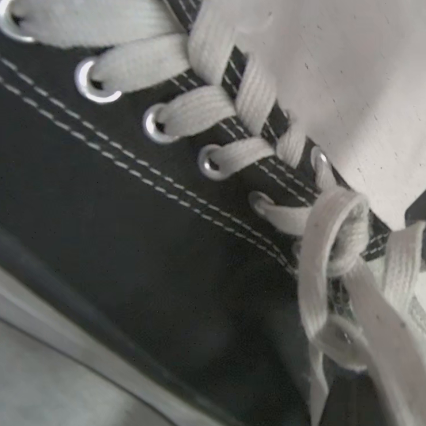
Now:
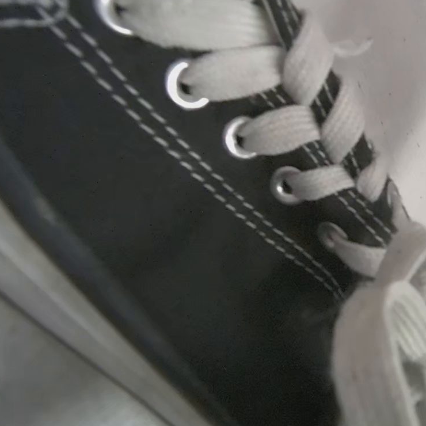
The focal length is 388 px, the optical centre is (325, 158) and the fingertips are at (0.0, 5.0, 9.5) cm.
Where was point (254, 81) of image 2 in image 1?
[161, 69]
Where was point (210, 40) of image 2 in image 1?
[109, 36]
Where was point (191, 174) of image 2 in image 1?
[115, 162]
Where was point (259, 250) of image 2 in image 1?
[196, 226]
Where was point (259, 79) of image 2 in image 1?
[166, 66]
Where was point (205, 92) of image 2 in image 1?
[116, 85]
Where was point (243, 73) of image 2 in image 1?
[149, 62]
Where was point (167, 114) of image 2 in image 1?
[81, 110]
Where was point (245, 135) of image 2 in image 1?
[163, 121]
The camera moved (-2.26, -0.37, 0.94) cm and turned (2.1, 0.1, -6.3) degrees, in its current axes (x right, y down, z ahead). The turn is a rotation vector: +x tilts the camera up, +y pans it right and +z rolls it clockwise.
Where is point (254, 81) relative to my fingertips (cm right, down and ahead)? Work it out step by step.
Same point in image 1: (161, 69)
Lens distortion: small
Corrected for the turn = (161, 69) rotated by (-2.1, -0.1, 6.3) degrees = (172, 66)
Disparity in x = 172 - 254 = -82 px
Pixels from centre = 172 - 325 = -153 px
Depth = (focal length × move right - pixels from centre × move ahead) / disparity = (388 × (-2.26) - (-153) × 0.94) / (-82) = (-876.88 - (-143.82)) / (-82) = -733.06 / (-82) = 8.9 cm
Right of the camera = (x - centre x) × depth / focal length = (254 - 325) × 8.9 / 388 = -1.6 cm
Down from the camera = (y - centre y) × depth / focal length = (81 - 158) × 8.9 / 388 = -1.8 cm
Offset = (right, down, depth) - fingertips = (-1.6, -1.8, 8.9) - (0.0, 5.0, 9.5) = (-1.6, -6.8, -0.6) cm
If I closed now, would that point be between the fingertips? no
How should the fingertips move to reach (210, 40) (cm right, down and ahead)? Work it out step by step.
Same point in image 1: (109, 36)
Lens distortion: small
Corrected for the turn = (109, 36) rotated by (-2.1, -0.1, 6.3) degrees = (124, 29)
Disparity in x = 124 - 210 = -86 px
Pixels from centre = 124 - 325 = -201 px
Depth = (focal length × move right - pixels from centre × move ahead) / disparity = (388 × (-2.26) - (-201) × 0.94) / (-86) = (-876.88 - (-188.94)) / (-86) = -687.94 / (-86) = 8.0 cm
Right of the camera = (x - centre x) × depth / focal length = (210 - 325) × 8.0 / 388 = -2.4 cm
Down from the camera = (y - centre y) × depth / focal length = (40 - 158) × 8.0 / 388 = -2.4 cm
Offset = (right, down, depth) - fingertips = (-2.4, -2.4, 8.0) - (0.0, 5.0, 9.5) = (-2.4, -7.4, -1.5) cm
If I closed now, would that point be between the fingertips? no
